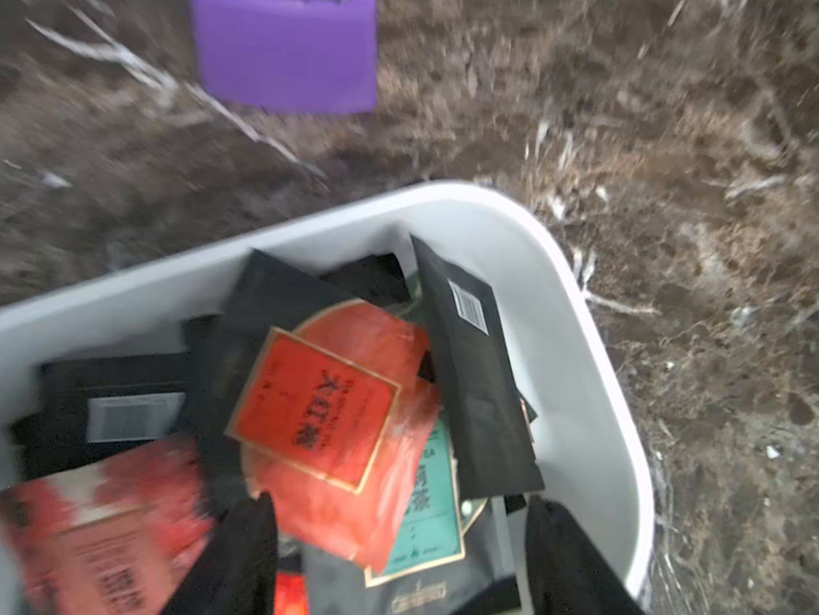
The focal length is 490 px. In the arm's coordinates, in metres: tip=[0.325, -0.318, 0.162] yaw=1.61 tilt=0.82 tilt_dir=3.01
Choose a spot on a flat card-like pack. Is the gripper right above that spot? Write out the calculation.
Flat card-like pack: pixel (317, 407)
Spot straight below the gripper: (372, 479)
Gap right in the image ≈ -0.020 m
Gap up in the image ≈ 0.023 m
Image right, in the arm's axes = (cos(yaw), sin(yaw)) = (cos(1.61), sin(1.61)) = (-0.039, 0.999)
Image up, in the arm's axes = (-sin(yaw), cos(yaw)) = (-0.999, -0.039)
Move = gap right * image right + gap up * image up = -0.020 * (-0.039, 0.999) + 0.023 * (-0.999, -0.039) = (-0.022, -0.021) m
New position = tip + move = (0.325, -0.318) + (-0.022, -0.021) = (0.303, -0.339) m
Distance to move = sqrt((-0.022)^2 + (-0.021)^2) = 0.030 m
Lined up (within 0.02 m)? 0.030 >= 0.02, so no
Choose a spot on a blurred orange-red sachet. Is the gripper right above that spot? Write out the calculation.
Blurred orange-red sachet: pixel (104, 540)
Spot straight below the gripper: (372, 479)
Gap right in the image ≈ -0.091 m
Gap up in the image ≈ -0.017 m
Image right, in the arm's axes = (cos(yaw), sin(yaw)) = (cos(1.61), sin(1.61)) = (-0.039, 0.999)
Image up, in the arm's axes = (-sin(yaw), cos(yaw)) = (-0.999, -0.039)
Move = gap right * image right + gap up * image up = -0.091 * (-0.039, 0.999) + (-0.017) * (-0.999, -0.039) = (0.021, -0.090) m
New position = tip + move = (0.325, -0.318) + (0.021, -0.090) = (0.346, -0.408) m
Distance to move = sqrt(0.021^2 + (-0.090)^2) = 0.092 m
Lined up (within 0.02 m)? 0.092 >= 0.02, so no
